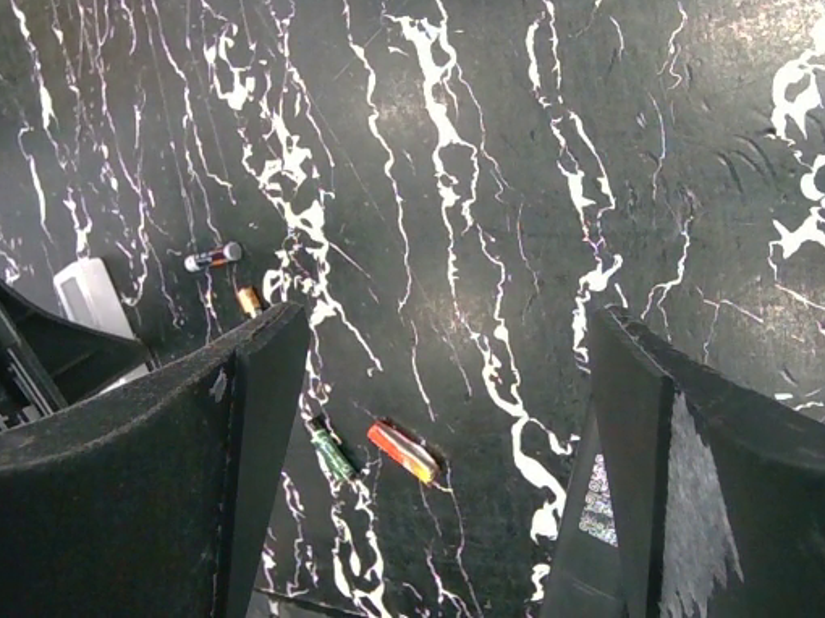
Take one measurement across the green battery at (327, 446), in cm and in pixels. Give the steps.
True span ≈ 4.1 cm
Edge pixels: (310, 420), (348, 480)
Span in the image = √((348 − 310)² + (480 − 420)²) = 71 px
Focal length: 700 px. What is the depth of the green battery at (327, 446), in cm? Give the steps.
Distance from the camera = focal length × true span / span in the image = 700 × 4.1 / 71 = 40.4 cm
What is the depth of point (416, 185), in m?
0.341
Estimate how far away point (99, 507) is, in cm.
6.8
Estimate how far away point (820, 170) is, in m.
0.252
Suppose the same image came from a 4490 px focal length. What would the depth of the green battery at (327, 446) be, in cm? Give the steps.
Distance from the camera = focal length × true span / span in the image = 4490 × 4.1 / 71 = 259.3 cm
